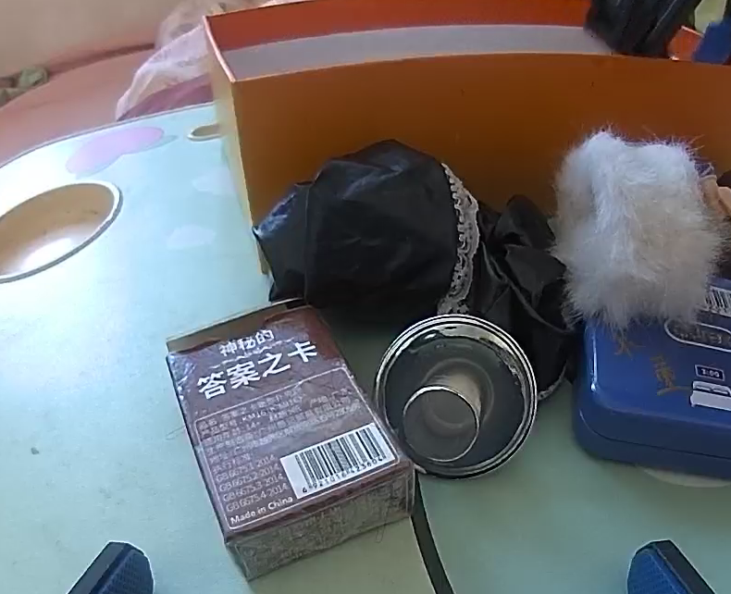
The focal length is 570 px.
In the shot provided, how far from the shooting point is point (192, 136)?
0.29 metres

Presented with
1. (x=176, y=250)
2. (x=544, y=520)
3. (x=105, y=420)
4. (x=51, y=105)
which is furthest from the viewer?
(x=51, y=105)

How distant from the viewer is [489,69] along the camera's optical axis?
159 millimetres

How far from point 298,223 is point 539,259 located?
6.3 centimetres

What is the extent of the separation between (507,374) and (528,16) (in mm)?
242

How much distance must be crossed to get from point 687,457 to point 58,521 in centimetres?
15.5

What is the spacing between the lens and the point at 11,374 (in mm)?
159

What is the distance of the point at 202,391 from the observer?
125 mm

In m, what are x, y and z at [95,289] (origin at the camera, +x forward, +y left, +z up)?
(0.190, 0.097, 0.005)

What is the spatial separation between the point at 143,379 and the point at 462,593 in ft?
0.34

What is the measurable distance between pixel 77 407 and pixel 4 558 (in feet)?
0.16

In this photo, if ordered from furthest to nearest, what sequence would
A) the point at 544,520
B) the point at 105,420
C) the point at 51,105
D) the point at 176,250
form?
the point at 51,105 > the point at 176,250 > the point at 105,420 > the point at 544,520

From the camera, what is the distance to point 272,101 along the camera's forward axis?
14.6 centimetres

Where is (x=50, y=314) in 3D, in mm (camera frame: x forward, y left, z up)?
(180, 111, -2)

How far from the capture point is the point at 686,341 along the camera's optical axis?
12.8 cm

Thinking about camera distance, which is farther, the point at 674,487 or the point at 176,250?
the point at 176,250

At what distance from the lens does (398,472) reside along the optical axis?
0.350 ft

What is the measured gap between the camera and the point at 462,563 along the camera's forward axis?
10.8 centimetres

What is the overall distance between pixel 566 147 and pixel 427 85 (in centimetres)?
6.0

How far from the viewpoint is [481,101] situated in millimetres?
165

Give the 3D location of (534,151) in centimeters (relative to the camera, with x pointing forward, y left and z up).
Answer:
(18.2, -5.6, 5.0)

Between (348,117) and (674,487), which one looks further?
(348,117)

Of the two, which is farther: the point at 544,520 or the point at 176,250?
the point at 176,250
